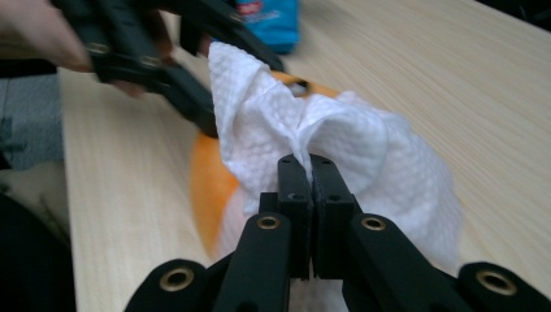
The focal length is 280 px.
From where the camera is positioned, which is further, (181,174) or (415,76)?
(415,76)

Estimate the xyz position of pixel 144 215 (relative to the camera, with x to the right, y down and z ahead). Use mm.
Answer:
(-93, 42, 202)

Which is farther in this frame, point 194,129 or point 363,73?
point 363,73

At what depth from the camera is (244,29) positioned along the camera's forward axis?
0.17m

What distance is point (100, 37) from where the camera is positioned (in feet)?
0.44

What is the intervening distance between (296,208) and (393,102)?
0.824 ft

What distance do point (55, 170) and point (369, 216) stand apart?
36.9cm

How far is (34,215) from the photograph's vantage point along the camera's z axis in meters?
0.27

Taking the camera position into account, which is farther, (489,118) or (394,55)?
(394,55)

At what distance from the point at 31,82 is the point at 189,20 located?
162.6 cm

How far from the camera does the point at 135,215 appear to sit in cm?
20.2

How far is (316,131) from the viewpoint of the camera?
0.331 ft

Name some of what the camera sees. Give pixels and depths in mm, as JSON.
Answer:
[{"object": "white wipe", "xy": [325, 138], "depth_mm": 102}]

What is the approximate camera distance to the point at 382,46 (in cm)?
35.7

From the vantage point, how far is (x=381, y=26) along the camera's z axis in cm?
39.0

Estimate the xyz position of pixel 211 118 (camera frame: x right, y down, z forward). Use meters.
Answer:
(-0.029, -0.017, 0.129)

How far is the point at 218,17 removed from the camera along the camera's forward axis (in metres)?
0.17

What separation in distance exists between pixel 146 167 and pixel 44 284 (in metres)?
0.13
